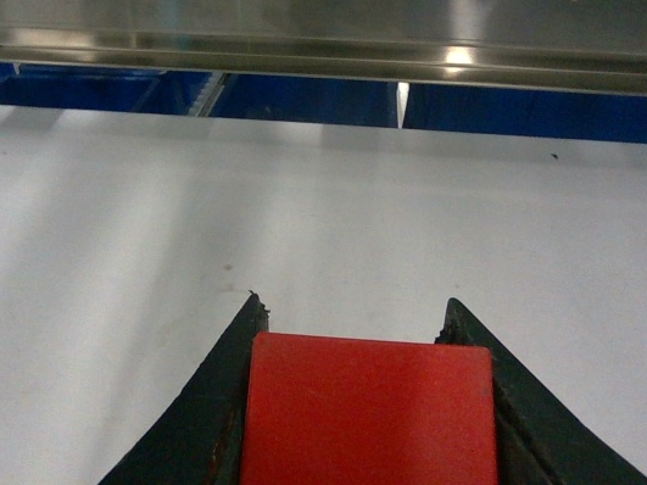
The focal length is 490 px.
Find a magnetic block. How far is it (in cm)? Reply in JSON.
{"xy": [344, 411], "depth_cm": 6.8}
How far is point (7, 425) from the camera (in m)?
0.295
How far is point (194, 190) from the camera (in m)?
0.425
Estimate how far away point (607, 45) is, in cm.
34.4
